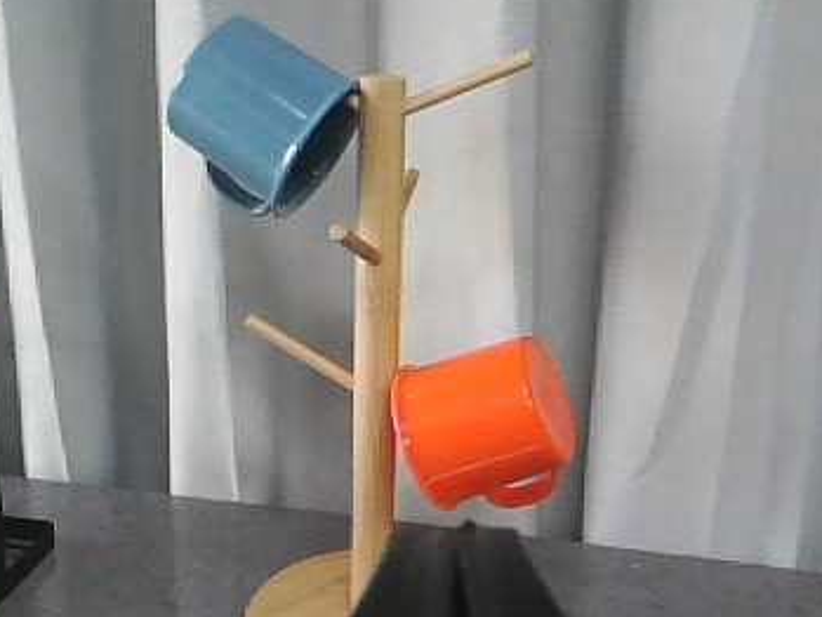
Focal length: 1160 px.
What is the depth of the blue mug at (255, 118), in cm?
54.0
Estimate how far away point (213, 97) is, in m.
0.528
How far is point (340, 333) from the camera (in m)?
0.737
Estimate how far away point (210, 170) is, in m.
0.574
